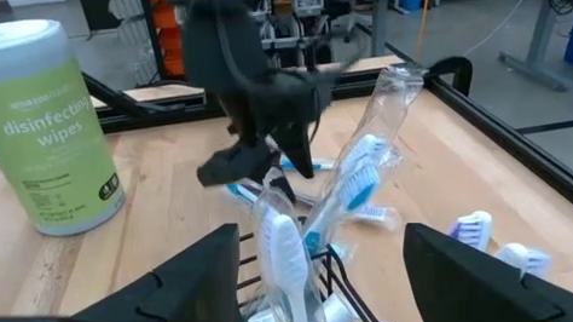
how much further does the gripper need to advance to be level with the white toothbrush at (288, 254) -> Looks like 4.1 centimeters.
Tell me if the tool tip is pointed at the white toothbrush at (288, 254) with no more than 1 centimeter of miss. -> No
